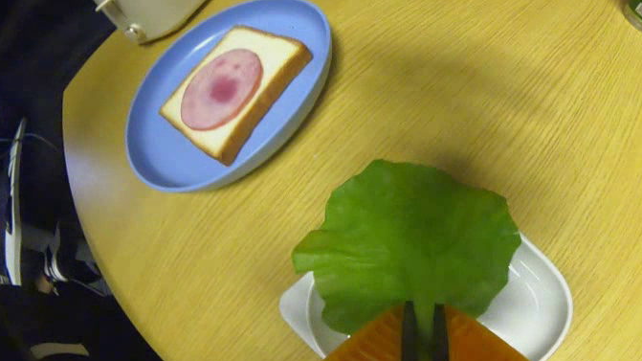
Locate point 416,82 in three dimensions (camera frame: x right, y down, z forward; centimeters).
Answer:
(6.6, -8.3, 21.4)

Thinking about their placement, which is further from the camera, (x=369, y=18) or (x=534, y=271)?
(x=369, y=18)

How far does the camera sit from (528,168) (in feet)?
0.540

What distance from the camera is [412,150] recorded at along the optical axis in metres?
0.196

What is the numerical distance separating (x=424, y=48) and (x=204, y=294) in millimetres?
280

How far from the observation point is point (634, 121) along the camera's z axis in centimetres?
14.0

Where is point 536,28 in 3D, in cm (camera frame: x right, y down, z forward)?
(17.3, -16.0, 19.7)

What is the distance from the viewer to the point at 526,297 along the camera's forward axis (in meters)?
0.139

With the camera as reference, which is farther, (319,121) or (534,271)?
(319,121)

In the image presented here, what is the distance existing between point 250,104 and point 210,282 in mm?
151

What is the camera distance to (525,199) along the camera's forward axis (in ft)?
0.522

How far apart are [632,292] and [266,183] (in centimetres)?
26.5

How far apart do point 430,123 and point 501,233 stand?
0.333 feet

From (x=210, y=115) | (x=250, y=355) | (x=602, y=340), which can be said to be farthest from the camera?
(x=210, y=115)

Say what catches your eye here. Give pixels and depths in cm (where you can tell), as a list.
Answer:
- bread [239, 90]: 22.8 cm
- leafy greens [408, 237]
- white tray [542, 304]: 13.2 cm
- blue plate [176, 162]: 25.1 cm

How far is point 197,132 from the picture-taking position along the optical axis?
0.233 metres

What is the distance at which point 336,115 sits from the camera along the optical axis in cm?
22.6

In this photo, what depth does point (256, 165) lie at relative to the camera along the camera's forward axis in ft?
0.702
